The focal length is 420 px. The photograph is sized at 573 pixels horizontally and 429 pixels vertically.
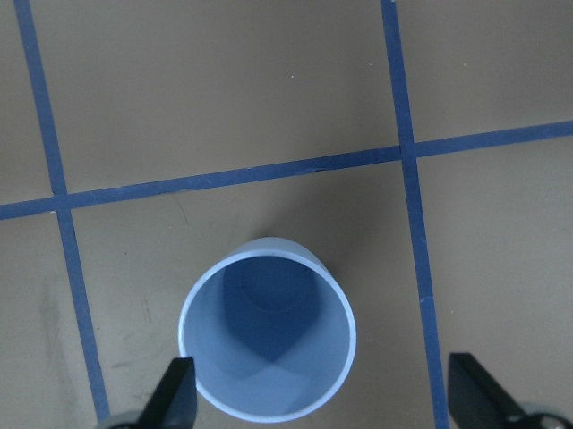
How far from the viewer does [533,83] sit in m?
0.272

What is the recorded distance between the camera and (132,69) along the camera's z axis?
27.1cm

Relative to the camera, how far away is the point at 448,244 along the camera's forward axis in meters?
0.282

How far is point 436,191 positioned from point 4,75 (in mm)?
295

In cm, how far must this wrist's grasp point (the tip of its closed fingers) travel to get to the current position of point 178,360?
5.3

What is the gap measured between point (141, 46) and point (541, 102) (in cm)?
26.4

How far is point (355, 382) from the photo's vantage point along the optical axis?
29.1cm

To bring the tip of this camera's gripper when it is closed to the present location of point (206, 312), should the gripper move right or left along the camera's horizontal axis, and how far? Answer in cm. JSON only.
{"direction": "left", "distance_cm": 5.5}

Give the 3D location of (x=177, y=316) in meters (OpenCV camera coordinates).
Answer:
(-0.076, 0.071, 0.287)

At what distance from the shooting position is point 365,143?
0.275 meters

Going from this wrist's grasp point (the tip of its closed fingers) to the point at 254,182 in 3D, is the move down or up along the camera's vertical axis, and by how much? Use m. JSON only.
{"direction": "up", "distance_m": 0.079}

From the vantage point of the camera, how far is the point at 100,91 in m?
0.273

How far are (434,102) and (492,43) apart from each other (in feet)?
0.173

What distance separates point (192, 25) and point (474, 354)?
292 mm

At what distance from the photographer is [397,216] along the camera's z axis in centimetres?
28.0

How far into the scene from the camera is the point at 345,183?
0.911 feet

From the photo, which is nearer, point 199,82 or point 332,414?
point 199,82

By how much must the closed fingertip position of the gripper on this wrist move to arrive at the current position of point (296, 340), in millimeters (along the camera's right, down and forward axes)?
(-7, 18, 88)

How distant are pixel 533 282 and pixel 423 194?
0.322 feet

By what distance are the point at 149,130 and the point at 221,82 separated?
0.186ft

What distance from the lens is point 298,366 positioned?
22.1 centimetres

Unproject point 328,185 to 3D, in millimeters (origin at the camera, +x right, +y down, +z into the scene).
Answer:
(27, -19, 278)

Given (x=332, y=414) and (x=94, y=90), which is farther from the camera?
(x=332, y=414)

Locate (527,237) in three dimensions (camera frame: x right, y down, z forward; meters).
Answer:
(0.162, 0.015, 0.281)
